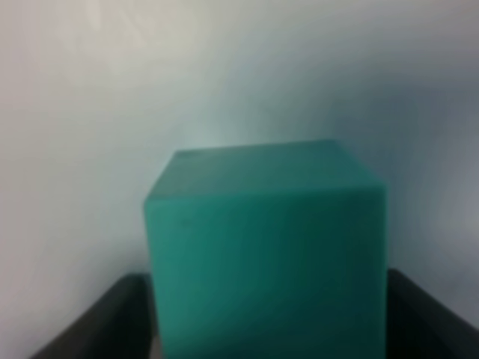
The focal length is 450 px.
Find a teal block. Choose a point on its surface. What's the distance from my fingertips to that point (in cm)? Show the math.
Where the fingertips would meet: at (255, 298), depth: about 12.0 cm
Teal block: at (266, 237), depth: about 8.0 cm
Ahead = object depth - fingertip depth = 8.0 - 12.0 = -4.0 cm
Right of the fingertips: about 0.0 cm
Down from the fingertips: about -2.1 cm
Distance = sqrt(ahead^2 + right^2 + down^2) = sqrt((-4.0)^2 + 0.0^2 + (-2.1)^2) = 4.5 cm
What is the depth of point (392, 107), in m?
0.109
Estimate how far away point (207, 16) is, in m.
0.100
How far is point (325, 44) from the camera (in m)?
0.103
